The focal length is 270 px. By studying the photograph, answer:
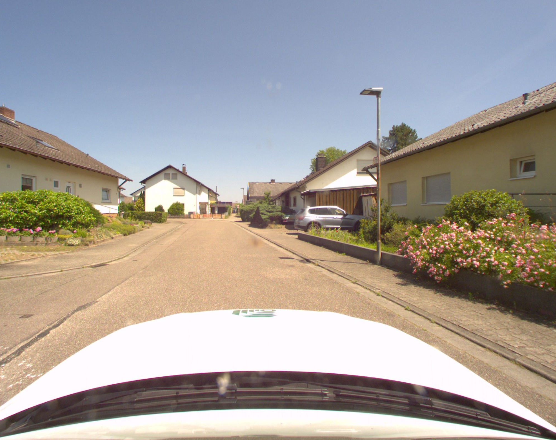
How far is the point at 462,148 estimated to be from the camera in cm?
1045

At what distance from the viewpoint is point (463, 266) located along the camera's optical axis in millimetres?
5257

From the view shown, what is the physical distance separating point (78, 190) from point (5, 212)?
819cm

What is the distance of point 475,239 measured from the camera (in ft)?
17.4

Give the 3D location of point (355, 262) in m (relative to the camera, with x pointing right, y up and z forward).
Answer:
(2.16, -1.18, 8.07)

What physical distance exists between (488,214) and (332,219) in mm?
9581

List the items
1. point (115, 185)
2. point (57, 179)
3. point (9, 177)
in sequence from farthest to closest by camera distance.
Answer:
point (115, 185)
point (57, 179)
point (9, 177)

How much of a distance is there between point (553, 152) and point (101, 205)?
79.1ft

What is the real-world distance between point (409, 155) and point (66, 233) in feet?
49.3

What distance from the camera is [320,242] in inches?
457

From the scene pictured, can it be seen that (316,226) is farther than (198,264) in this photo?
Yes

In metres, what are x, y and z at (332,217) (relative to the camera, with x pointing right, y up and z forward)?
(3.07, 0.18, 16.13)

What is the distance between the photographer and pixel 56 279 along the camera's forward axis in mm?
5685

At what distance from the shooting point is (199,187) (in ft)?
166

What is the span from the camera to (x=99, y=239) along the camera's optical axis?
38.3 feet

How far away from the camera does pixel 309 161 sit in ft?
262

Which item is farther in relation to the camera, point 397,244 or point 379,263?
point 397,244

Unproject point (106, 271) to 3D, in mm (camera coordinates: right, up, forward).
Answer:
(-4424, -1296, 6529)

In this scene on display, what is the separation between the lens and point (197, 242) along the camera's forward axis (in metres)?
12.7

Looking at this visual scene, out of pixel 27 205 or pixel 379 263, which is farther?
pixel 27 205

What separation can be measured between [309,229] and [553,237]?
11.2 m

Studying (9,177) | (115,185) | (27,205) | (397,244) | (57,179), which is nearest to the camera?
(397,244)

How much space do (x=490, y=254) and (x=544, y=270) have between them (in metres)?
0.76
